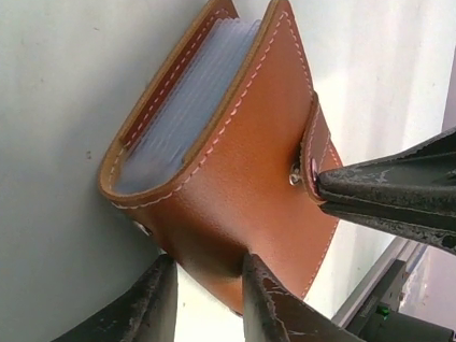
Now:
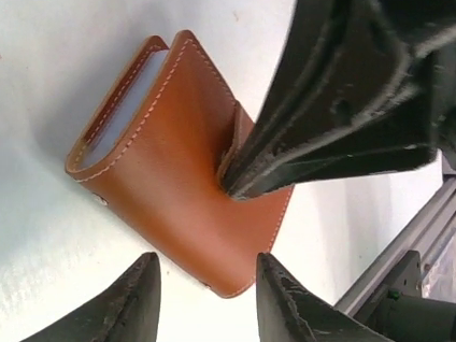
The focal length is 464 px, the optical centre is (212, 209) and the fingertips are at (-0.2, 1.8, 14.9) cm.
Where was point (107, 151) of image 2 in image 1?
[166, 167]
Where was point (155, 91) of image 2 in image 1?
[241, 87]
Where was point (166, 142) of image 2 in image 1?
[241, 157]
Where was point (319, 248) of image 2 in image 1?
[329, 262]
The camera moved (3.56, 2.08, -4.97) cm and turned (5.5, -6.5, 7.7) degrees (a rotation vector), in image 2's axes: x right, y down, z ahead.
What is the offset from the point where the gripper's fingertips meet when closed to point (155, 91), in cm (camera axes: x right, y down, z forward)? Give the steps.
Same point in image 1: (241, 87)
Lens distortion: small
Corrected for the turn = (241, 87) rotated by (-5.5, 6.5, -7.7) degrees = (280, 126)
Disparity in x = 280 - 155 = 125 px
Pixels from centre = 280 - 212 = 68 px
Depth = (focal length · move right - pixels from centre · move ahead) / disparity = (464 · 3.56 - 68 · (-4.97)) / 125 = (1651.84 - (-337.96)) / 125 = 1989.8 / 125 = 15.9 cm
Right of the camera = (x - centre x) · depth / focal length = (155 - 212) · 15.9 / 464 = -2.0 cm
Down from the camera = (y - centre y) · depth / focal length = (91 - 209) · 15.9 / 464 = -4.0 cm
Offset = (right, down, depth) - fingertips = (-2.0, -4.0, 15.9) - (-0.2, 1.8, 14.9) = (-1.8, -5.8, 1.0) cm
Between the fingers? no
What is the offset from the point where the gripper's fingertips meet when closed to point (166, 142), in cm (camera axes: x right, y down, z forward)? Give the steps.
Same point in image 1: (241, 157)
Lens distortion: small
Corrected for the turn = (241, 157) rotated by (-5.5, 6.5, -7.7) degrees = (290, 194)
Disparity in x = 290 - 166 = 124 px
Pixels from centre = 290 - 212 = 78 px
Depth = (focal length · move right - pixels from centre · move ahead) / disparity = (464 · 3.56 - 78 · (-4.97)) / 124 = (1651.84 - (-387.66)) / 124 = 2039.5 / 124 = 16.4 cm
Right of the camera = (x - centre x) · depth / focal length = (166 - 212) · 16.4 / 464 = -1.6 cm
Down from the camera = (y - centre y) · depth / focal length = (142 - 209) · 16.4 / 464 = -2.4 cm
Offset = (right, down, depth) - fingertips = (-1.6, -2.4, 16.4) - (-0.2, 1.8, 14.9) = (-1.4, -4.2, 1.5) cm
Between the fingers? no
